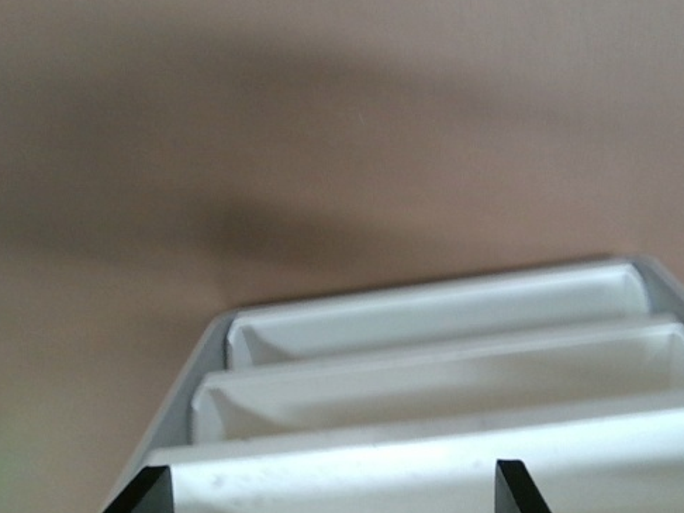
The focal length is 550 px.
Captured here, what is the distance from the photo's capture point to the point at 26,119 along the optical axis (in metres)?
0.336

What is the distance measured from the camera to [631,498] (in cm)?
21.7

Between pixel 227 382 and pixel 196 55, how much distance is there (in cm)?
18.2

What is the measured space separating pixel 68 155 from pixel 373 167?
0.188 metres

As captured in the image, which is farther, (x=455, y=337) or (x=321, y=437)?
(x=455, y=337)

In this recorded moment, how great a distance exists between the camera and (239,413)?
0.988ft

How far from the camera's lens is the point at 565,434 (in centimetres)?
20.7

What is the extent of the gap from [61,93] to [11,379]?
0.233 meters

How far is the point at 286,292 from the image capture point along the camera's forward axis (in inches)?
14.61

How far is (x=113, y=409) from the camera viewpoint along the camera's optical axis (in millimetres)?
433

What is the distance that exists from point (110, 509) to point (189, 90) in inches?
9.79

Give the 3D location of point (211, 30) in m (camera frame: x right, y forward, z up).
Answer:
(-0.071, 0.303, 0.123)

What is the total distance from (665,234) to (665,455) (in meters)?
0.167

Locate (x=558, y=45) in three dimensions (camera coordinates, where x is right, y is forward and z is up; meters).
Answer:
(0.116, 0.287, 0.113)

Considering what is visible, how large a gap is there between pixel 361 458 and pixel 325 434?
19 mm

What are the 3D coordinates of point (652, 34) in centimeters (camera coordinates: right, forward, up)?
(16.4, 27.9, 11.7)

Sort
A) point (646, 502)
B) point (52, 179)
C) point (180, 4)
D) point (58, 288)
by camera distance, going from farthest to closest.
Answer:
point (58, 288), point (52, 179), point (180, 4), point (646, 502)

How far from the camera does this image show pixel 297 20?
29.6 centimetres

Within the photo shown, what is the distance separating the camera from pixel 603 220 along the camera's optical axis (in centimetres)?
32.6

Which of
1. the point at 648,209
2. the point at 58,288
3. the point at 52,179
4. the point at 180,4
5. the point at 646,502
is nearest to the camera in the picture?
the point at 646,502

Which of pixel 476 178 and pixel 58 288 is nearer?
pixel 476 178

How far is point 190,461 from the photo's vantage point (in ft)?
0.784
